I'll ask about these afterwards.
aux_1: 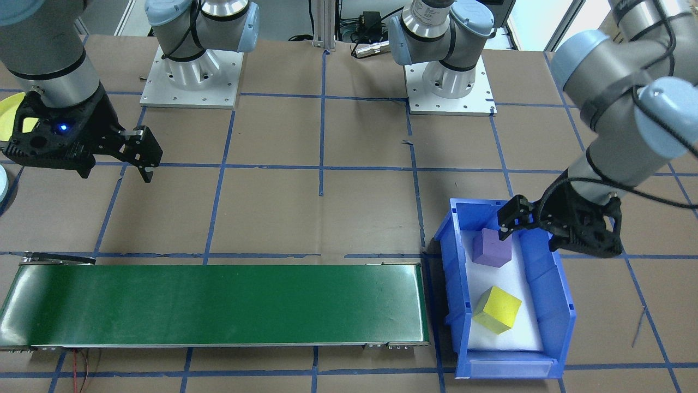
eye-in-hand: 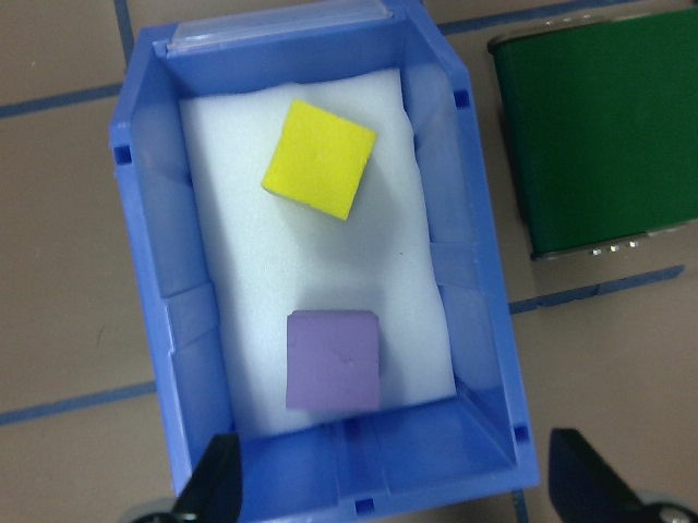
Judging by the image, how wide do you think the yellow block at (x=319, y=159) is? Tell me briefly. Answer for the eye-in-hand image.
It measures about 0.059 meters.

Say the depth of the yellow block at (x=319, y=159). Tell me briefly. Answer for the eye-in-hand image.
Around 0.334 meters.

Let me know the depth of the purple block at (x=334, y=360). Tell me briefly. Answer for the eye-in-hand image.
0.332 meters or so.

